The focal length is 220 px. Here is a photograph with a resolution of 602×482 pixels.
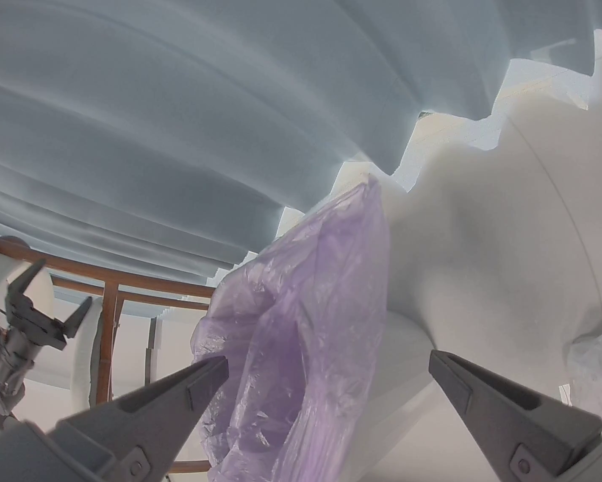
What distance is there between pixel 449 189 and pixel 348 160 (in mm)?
229

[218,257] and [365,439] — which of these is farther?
[218,257]

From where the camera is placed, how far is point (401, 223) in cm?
35.1

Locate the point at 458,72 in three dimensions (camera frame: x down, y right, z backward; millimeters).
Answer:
(-227, 197, -202)

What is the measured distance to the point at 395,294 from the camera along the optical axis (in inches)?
12.66

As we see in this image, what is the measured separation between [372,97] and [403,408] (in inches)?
18.04

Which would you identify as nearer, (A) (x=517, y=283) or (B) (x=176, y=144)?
(A) (x=517, y=283)

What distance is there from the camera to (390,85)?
282 millimetres

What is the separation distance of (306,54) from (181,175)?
1.202 feet

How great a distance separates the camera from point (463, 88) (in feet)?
0.706

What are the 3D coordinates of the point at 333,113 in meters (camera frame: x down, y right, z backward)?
(-0.165, 0.039, -0.262)

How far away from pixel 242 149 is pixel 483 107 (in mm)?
379

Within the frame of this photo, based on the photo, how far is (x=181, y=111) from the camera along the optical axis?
28.9 centimetres

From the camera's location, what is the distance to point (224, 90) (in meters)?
0.307

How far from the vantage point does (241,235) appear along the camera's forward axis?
55.1cm

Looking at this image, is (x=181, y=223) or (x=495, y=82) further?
(x=181, y=223)

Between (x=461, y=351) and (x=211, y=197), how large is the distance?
0.557 m

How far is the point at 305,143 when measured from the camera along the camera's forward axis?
0.403m

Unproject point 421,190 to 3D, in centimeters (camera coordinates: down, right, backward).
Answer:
(-8.8, 20.4, -33.6)

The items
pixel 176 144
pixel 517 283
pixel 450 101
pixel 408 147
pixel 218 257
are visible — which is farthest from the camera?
pixel 218 257

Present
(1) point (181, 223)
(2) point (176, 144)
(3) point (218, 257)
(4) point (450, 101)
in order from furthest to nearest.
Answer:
(3) point (218, 257) → (1) point (181, 223) → (2) point (176, 144) → (4) point (450, 101)

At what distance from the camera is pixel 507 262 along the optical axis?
20.4 cm

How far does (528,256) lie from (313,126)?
40.8 cm
